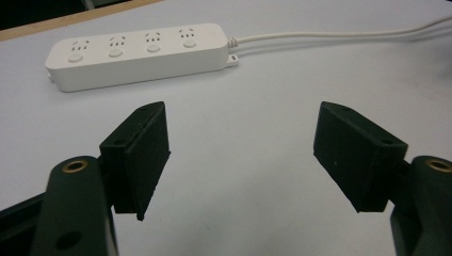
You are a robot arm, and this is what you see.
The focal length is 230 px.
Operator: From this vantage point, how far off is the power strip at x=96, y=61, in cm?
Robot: 24.8cm or so.
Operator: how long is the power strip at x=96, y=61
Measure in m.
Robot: I'd guess 0.195m.
